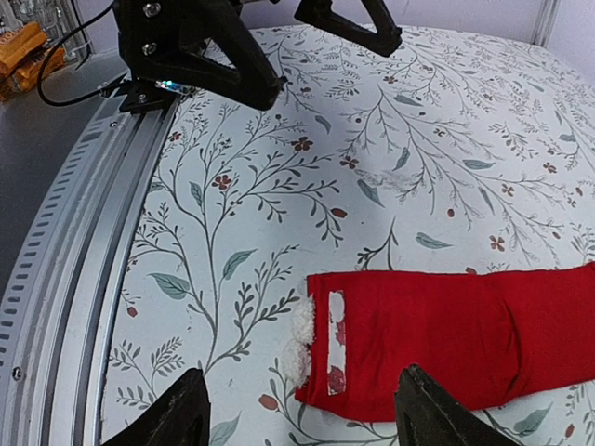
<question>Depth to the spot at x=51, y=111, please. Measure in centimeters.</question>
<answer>37.5 centimeters.</answer>
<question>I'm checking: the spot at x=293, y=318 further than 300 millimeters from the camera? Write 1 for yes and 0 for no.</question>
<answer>0</answer>
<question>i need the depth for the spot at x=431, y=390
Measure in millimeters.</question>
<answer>71 millimeters.</answer>
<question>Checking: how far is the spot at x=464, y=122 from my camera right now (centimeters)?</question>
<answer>28.8 centimeters.</answer>
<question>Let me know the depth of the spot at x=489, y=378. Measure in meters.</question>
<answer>0.136 meters.</answer>
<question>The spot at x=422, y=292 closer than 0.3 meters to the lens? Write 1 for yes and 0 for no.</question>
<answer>1</answer>
